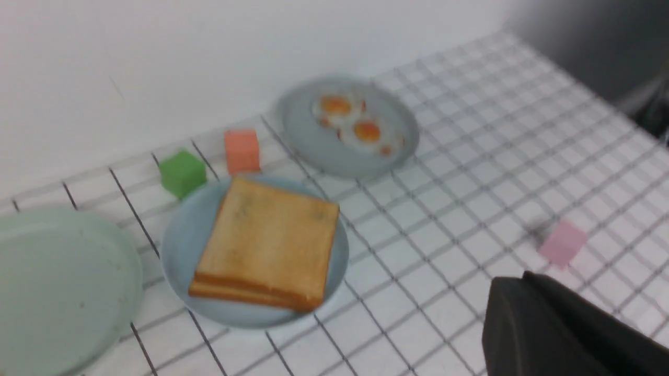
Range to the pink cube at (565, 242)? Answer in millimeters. Close to 538 mm.
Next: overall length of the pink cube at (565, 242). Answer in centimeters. Probably 4.9 cm.
